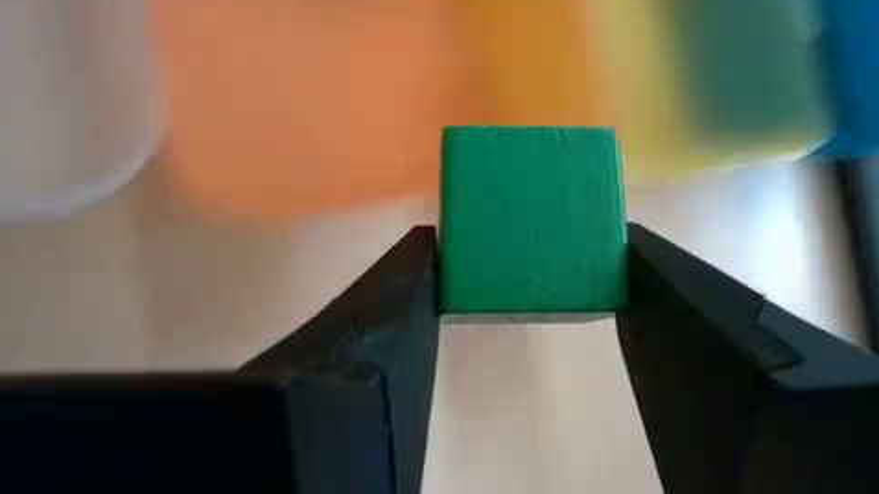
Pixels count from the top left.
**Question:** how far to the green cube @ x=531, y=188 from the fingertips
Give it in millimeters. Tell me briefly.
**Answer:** The gap between the jaw tips and the green cube @ x=531, y=188 is about 21 mm.

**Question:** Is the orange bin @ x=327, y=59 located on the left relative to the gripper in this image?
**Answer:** Yes.

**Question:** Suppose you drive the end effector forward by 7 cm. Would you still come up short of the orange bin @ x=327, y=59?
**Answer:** Yes.

